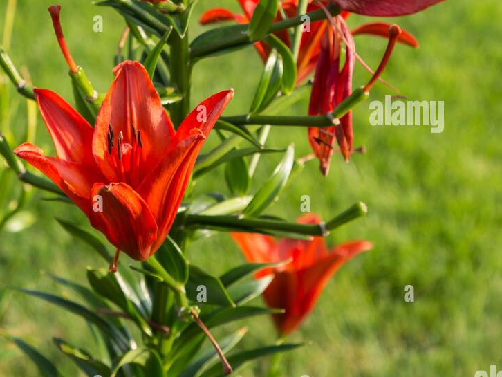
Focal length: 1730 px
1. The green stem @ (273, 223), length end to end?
The physical length of the green stem @ (273, 223) comes to roughly 4.6 inches.
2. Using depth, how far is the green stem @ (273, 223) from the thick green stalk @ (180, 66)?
Measured in 3D, the distance from the green stem @ (273, 223) to the thick green stalk @ (180, 66) is 4.7 inches.
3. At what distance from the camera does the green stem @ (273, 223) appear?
The green stem @ (273, 223) appears at a camera distance of 44.1 inches.
